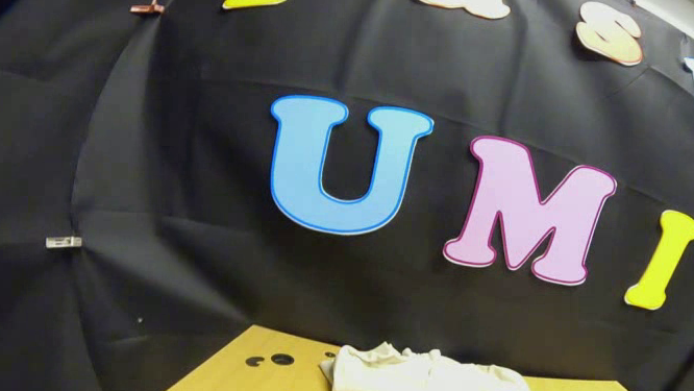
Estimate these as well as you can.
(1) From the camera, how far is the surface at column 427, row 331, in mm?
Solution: about 707 mm
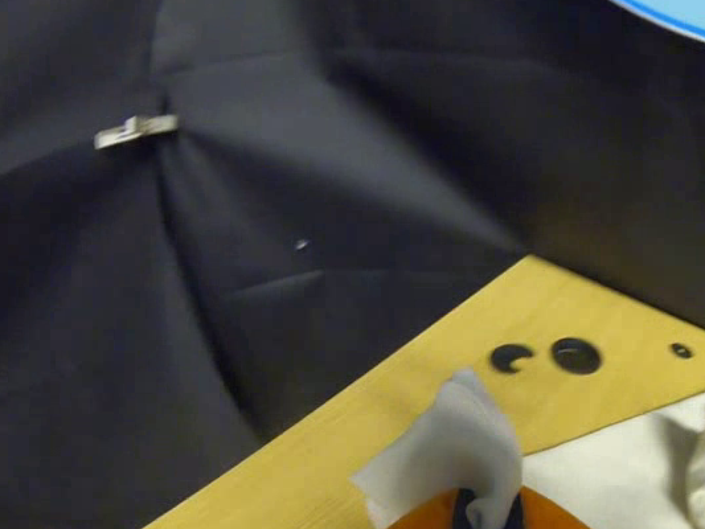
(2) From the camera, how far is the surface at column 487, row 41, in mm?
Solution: about 315 mm
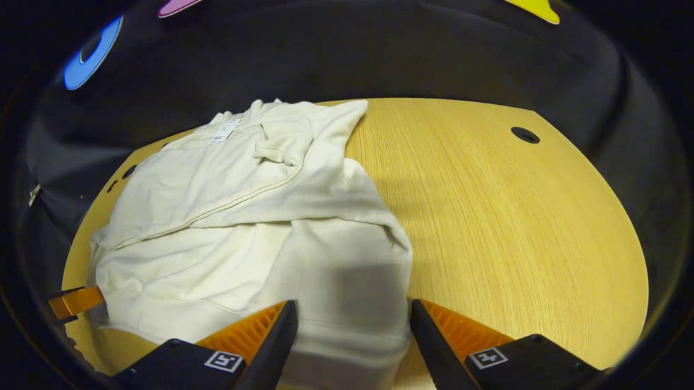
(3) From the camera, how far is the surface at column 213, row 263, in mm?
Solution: about 174 mm
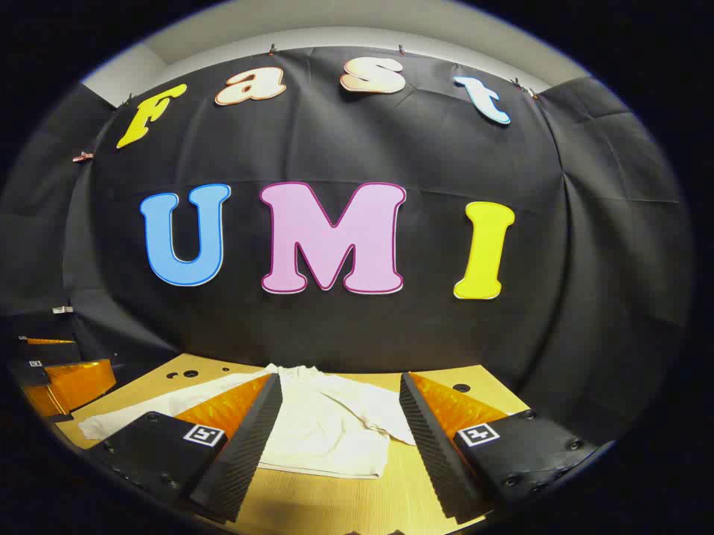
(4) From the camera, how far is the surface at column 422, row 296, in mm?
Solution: about 615 mm
